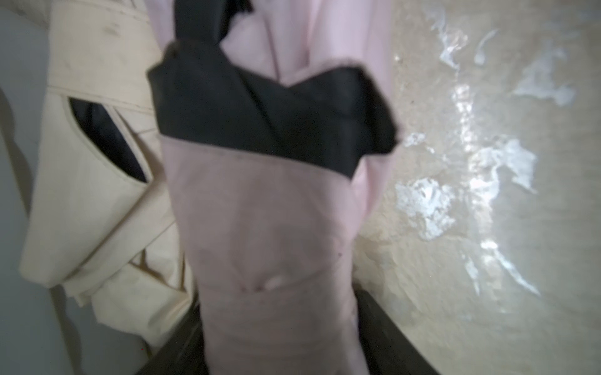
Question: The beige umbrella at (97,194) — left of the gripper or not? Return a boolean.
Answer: true

